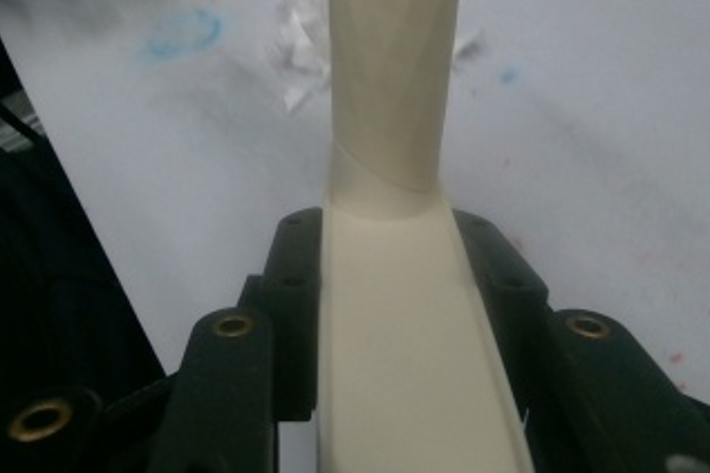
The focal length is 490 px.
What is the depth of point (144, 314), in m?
0.22
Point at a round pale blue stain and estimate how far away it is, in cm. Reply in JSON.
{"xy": [187, 32], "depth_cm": 32.0}
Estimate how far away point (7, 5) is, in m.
0.37
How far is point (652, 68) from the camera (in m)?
0.26
